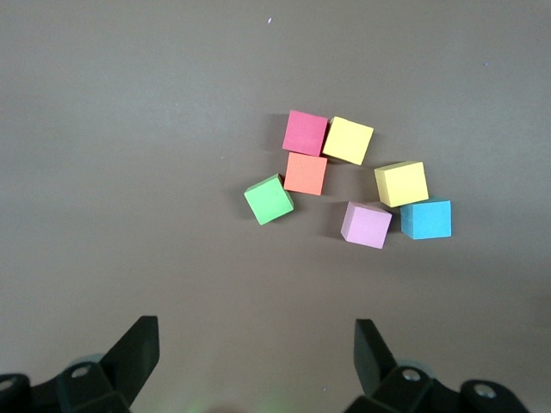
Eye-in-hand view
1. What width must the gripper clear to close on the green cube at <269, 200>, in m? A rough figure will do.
about 0.06 metres
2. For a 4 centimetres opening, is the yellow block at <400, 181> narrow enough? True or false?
false
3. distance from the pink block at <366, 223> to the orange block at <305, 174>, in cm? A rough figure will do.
about 13 centimetres
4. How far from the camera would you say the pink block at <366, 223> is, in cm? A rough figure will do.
about 54 centimetres
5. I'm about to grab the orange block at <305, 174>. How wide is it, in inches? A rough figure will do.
about 2 inches
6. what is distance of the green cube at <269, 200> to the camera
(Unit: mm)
about 539 millimetres
